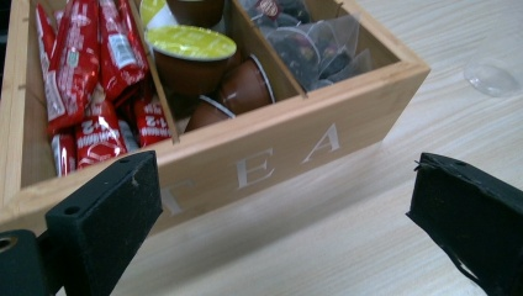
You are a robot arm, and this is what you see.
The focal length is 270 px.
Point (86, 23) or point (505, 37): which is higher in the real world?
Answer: The one that's higher is point (86, 23).
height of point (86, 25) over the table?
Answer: Point (86, 25) is 2.9 inches above the table.
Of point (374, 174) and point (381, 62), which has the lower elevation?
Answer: Of point (374, 174) and point (381, 62), point (374, 174) is lower.
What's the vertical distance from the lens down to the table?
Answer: The camera is 7.0 inches above the table.
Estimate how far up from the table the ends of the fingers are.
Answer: The fingertips are 3.1 inches off the table.
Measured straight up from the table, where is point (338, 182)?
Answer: Point (338, 182) is 0.0 inches above the table.
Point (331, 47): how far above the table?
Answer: Measured up from the table, point (331, 47) is at 2.3 inches.
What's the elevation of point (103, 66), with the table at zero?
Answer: Relative to the table, the height of point (103, 66) is 2.6 inches.
